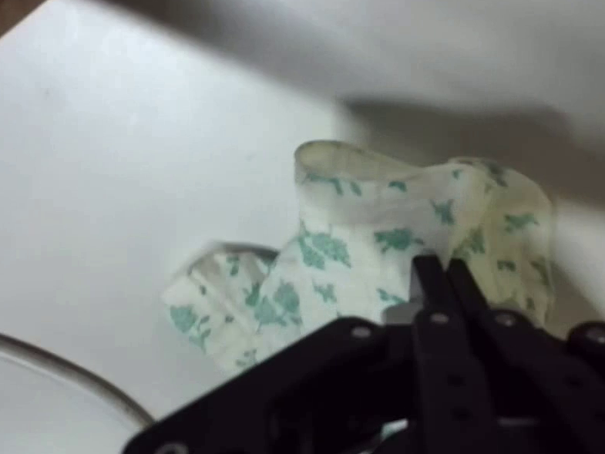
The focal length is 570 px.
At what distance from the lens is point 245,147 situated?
0.726ft

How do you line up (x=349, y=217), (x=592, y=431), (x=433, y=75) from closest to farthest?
(x=592, y=431) < (x=349, y=217) < (x=433, y=75)

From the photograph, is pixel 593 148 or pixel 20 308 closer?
pixel 593 148

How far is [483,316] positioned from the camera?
0.13m

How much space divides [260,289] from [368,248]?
2.73 inches

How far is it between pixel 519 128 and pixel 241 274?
0.12 metres

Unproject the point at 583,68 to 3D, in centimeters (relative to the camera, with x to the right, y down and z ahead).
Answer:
(9.8, -5.5, 19.2)

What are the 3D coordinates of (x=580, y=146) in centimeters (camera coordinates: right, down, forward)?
(10.3, -3.0, 20.4)

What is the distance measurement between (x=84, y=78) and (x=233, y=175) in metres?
0.07

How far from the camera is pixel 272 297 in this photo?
219mm

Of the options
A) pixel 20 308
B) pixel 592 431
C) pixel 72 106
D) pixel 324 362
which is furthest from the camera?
pixel 20 308

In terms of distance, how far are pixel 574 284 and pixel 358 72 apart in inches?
5.00

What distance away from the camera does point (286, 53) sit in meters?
0.20

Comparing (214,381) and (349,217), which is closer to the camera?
(349,217)

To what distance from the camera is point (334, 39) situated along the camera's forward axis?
198 millimetres

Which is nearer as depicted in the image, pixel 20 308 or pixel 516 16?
pixel 516 16

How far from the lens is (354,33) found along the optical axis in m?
0.20

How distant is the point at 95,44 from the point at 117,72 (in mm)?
12

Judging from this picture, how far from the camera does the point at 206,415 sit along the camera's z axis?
0.311 ft

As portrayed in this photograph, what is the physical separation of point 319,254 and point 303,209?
0.02 metres

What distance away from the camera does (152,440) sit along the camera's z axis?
9.0cm

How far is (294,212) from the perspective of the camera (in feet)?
0.76

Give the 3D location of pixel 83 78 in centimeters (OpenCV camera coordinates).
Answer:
(-8.1, -5.5, 21.7)
